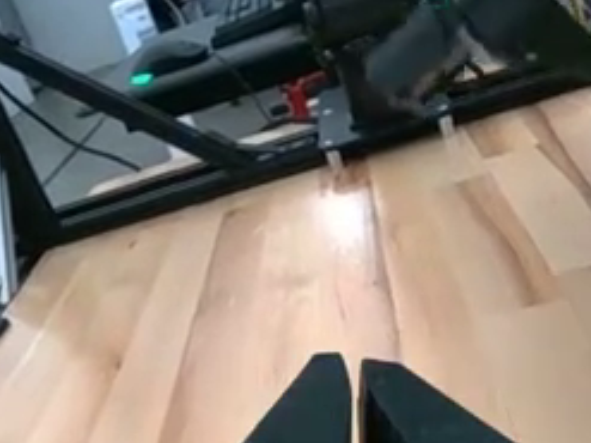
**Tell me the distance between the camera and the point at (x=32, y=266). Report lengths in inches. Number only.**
30.6

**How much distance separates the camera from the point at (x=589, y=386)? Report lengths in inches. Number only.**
13.7

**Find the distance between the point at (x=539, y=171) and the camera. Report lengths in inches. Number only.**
22.7

